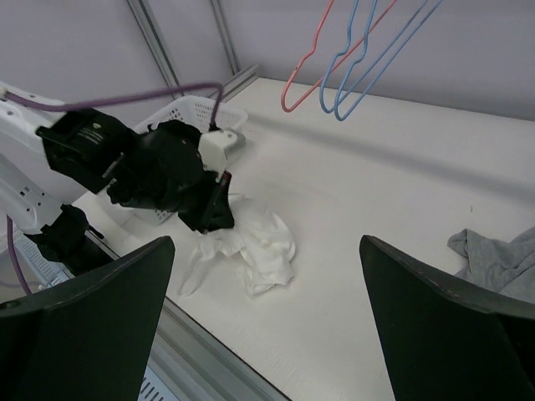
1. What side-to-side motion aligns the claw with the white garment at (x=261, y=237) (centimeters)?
1.1 cm to the left.
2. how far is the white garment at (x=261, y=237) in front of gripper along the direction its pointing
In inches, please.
8.8 in.
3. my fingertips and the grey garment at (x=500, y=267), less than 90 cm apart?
Yep.
